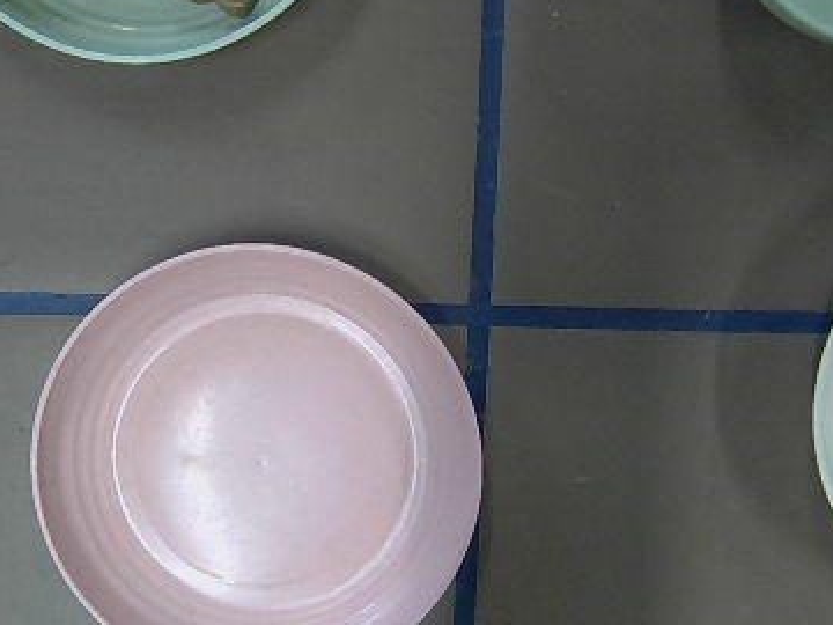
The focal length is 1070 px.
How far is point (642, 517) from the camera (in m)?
0.501
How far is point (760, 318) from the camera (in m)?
0.484
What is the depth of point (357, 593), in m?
0.502
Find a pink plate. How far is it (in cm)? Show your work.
Location: (257, 443)
Endpoints: (33, 466), (480, 466)
Apparent size = 480 - 33 = 447 px
Actual size ≈ 20.2 cm
Depth = focal length · actual size / apparent size = 1070 · 20.2 / 447 = 48.4 cm
